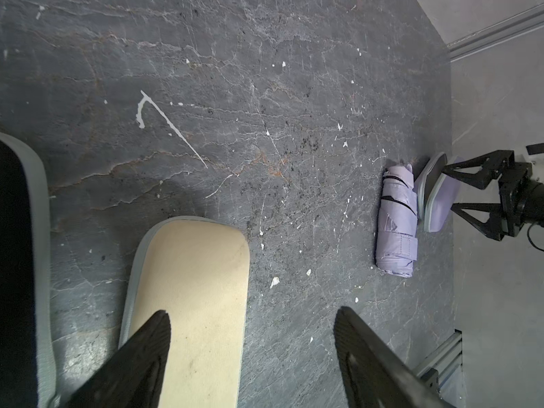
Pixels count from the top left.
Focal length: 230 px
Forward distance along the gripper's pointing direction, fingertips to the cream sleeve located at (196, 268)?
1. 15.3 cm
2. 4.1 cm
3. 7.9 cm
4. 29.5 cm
2
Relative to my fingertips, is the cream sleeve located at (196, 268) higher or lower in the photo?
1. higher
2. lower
1
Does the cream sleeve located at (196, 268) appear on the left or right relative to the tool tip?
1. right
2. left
2
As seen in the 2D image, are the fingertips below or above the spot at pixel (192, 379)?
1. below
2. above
2
